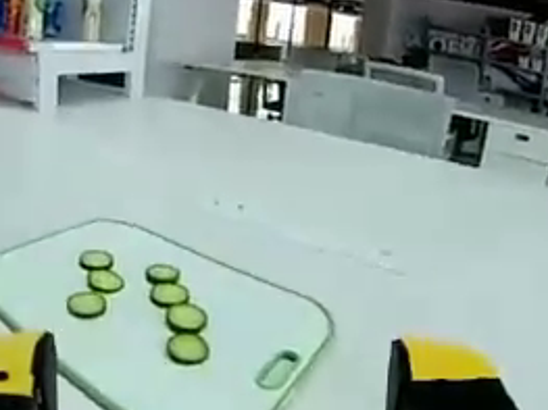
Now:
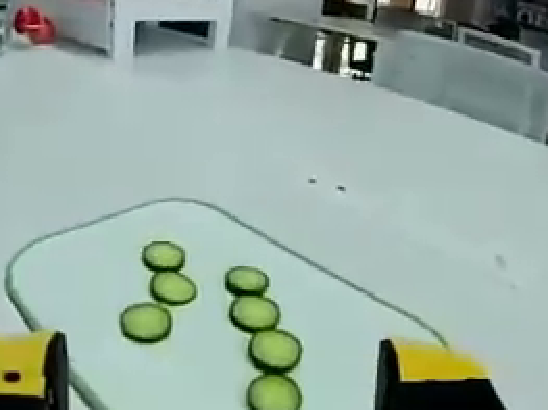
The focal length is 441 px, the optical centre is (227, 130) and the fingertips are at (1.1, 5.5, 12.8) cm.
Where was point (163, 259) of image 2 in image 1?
[96, 262]
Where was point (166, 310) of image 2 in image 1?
[101, 296]
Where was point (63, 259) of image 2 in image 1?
[18, 266]
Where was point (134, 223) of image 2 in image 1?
[72, 238]
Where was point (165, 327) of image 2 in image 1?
[101, 307]
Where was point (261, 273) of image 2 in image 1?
[174, 268]
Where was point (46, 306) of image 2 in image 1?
[9, 299]
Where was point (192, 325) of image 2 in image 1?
[122, 305]
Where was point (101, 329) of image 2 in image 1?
[53, 311]
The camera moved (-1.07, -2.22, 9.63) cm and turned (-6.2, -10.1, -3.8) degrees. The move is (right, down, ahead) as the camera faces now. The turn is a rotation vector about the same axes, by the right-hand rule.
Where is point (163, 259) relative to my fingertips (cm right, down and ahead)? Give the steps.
In image 1: (96, 262)
Lens distortion: too large to triangulate
Depth by eye ≈ 31.4 cm
Right of the camera ≈ -4.7 cm
Down from the camera ≈ 9.5 cm
Offset = (right, down, depth) - fingertips = (-4.7, 9.5, 31.4) - (1.1, 5.5, 12.8) = (-5.8, 4.0, 18.6) cm
If I closed now, would that point be between the fingertips? no
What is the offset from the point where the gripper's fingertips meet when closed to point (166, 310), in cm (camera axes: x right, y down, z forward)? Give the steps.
In image 1: (101, 296)
Lens distortion: large, but it has little effect on this depth
Without the rotation = (101, 296) rotated by (6.2, 10.1, 3.8) degrees = (176, 233)
Shift in y = 233 - 310 = -77 px
Pixels from centre = 233 - 130 = 103 px
Depth = (focal length * move down - pixels from centre * move ahead) / shift = (441 * (-2.22) - 103 * 9.63) / (-77) = (-979.02 - 991.89) / (-77) = -1970.91 / (-77) = 25.6 cm
Right of the camera ≈ -3.8 cm
Down from the camera ≈ 11.2 cm
Offset = (right, down, depth) - fingertips = (-3.8, 11.2, 25.6) - (1.1, 5.5, 12.8) = (-4.9, 5.7, 12.8) cm
If I closed now, would that point be between the fingertips? no
